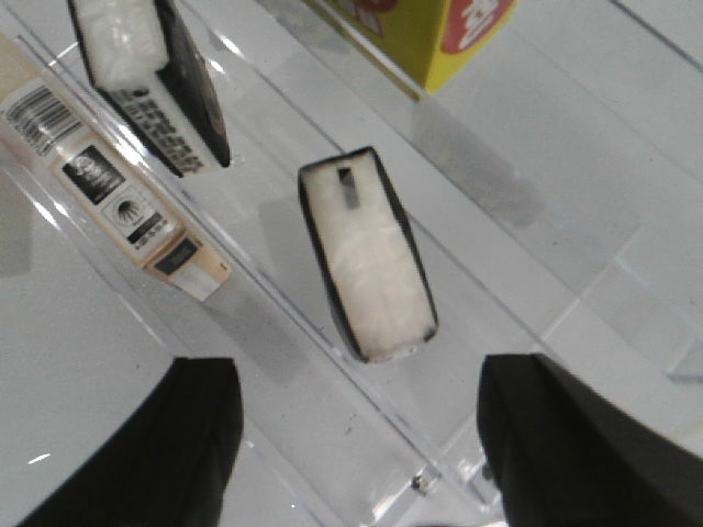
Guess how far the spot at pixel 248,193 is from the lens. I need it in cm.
30.5 cm.
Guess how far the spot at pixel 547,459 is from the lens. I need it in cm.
8.4 cm.
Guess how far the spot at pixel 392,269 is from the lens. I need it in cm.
14.2 cm.
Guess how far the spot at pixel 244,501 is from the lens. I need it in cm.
26.7 cm.
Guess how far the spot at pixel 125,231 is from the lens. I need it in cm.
20.8 cm.
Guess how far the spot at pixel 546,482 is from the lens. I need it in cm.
7.9 cm.
